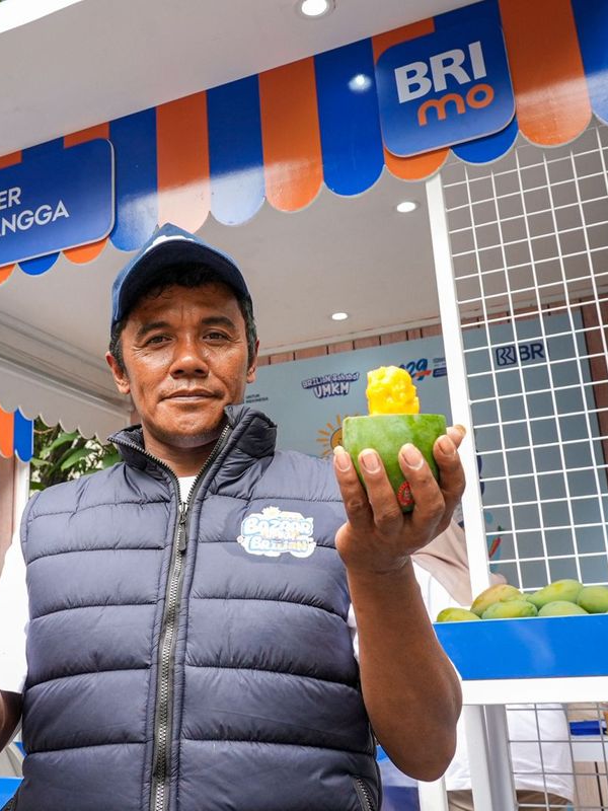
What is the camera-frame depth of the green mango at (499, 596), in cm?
239.5
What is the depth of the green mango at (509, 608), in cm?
226.4
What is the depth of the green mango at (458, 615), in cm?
237.1
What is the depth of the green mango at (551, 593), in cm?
233.0
